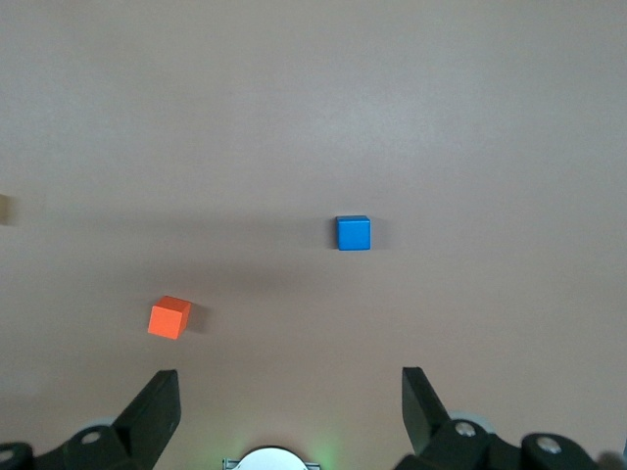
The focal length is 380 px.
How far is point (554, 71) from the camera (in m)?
0.594
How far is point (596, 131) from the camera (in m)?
0.612
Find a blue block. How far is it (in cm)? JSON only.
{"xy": [354, 227], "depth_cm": 59.1}
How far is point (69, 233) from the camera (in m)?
0.640
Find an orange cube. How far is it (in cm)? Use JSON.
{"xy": [170, 312], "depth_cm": 61.8}
